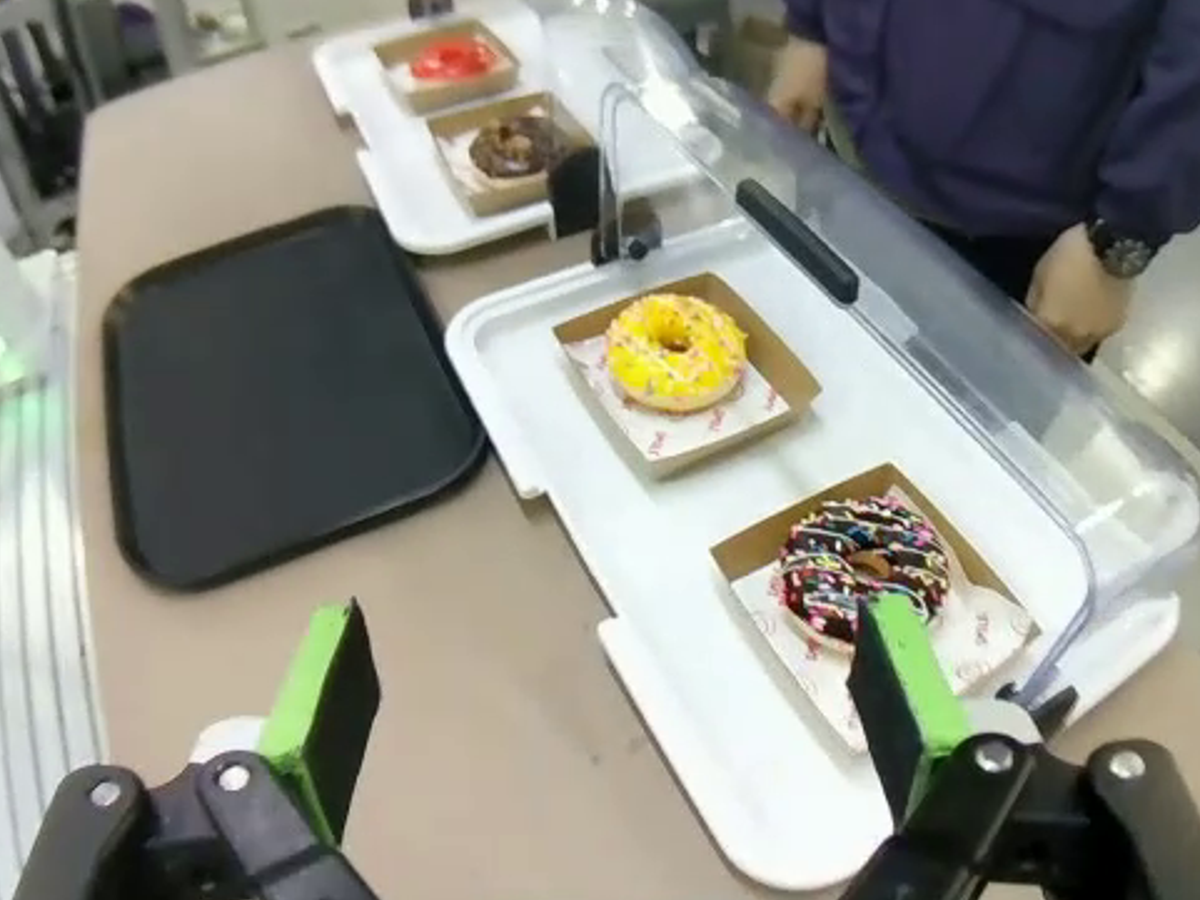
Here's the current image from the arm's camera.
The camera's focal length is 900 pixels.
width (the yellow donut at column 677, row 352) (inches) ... 3.5
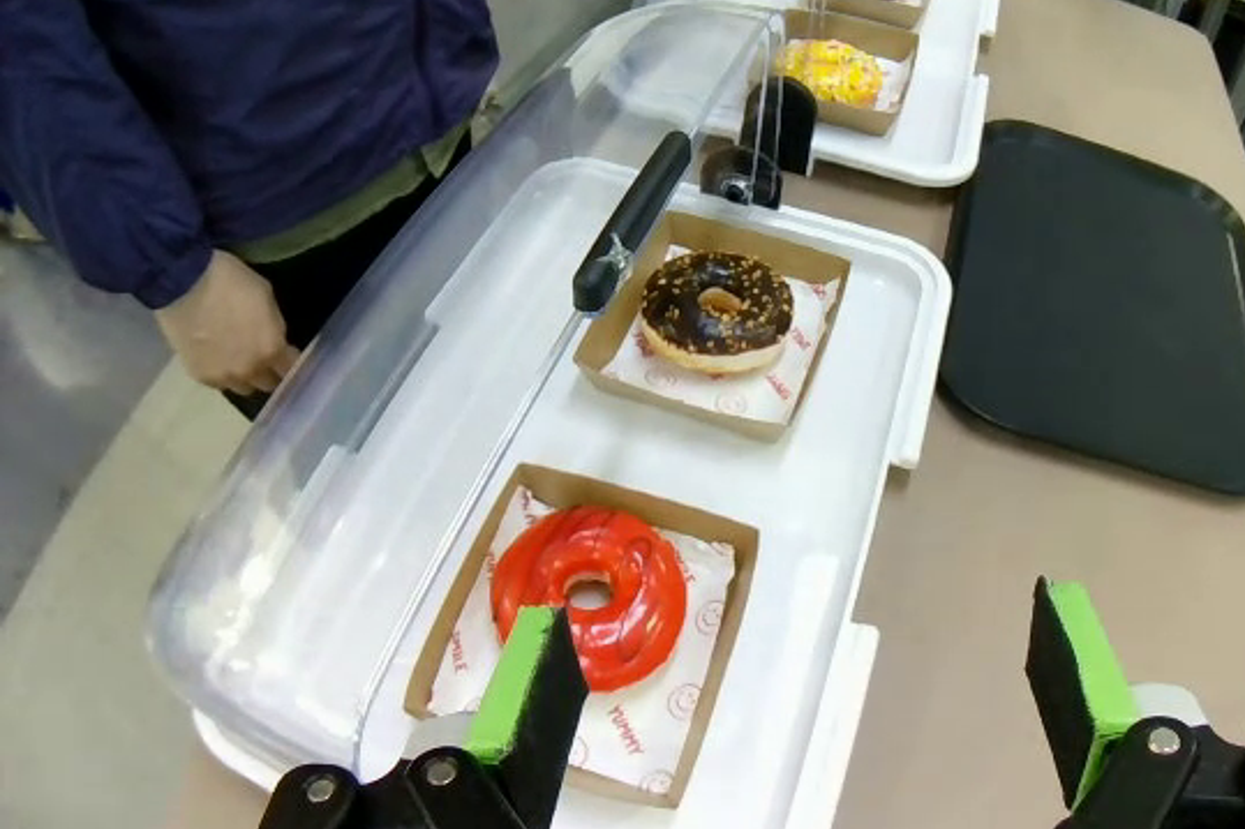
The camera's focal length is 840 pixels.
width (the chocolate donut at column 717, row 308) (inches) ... 3.6
